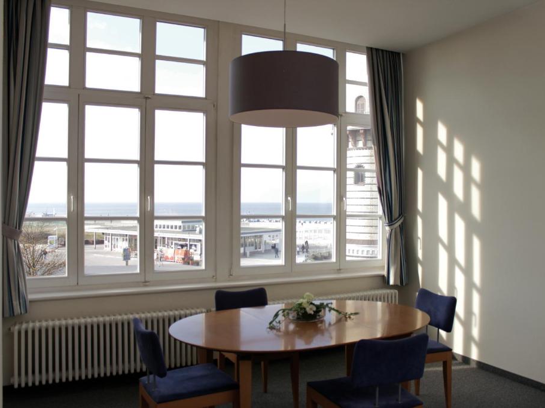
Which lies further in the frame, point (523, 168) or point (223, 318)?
point (523, 168)

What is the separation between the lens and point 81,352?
4295 millimetres

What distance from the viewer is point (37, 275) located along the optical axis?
4485 mm

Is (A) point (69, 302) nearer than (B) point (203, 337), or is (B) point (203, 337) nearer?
(B) point (203, 337)

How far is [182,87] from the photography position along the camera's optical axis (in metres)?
4.99

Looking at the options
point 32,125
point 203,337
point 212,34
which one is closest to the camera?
point 203,337

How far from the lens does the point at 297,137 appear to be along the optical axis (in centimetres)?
550

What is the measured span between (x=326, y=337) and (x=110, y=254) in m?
2.45

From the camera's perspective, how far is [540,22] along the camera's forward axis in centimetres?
433

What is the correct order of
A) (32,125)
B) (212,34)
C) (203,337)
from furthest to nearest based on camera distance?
1. (212,34)
2. (32,125)
3. (203,337)

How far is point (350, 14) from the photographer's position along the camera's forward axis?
466cm

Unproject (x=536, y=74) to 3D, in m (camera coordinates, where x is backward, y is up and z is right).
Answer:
(-4.37, 1.14, 2.32)

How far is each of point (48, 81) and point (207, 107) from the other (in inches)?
57.1

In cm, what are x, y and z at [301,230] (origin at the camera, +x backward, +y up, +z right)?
(-555, -29, 32)

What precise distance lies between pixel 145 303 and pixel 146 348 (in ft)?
5.94

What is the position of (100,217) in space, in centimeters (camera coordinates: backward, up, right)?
(-468, -12, -159)

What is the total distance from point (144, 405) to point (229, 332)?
0.69 m

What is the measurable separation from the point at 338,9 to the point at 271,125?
1.60 meters

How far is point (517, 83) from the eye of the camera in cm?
453

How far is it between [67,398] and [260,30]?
12.9 feet

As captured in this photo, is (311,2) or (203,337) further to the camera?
(311,2)

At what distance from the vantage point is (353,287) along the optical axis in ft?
18.5

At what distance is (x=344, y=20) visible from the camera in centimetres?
482
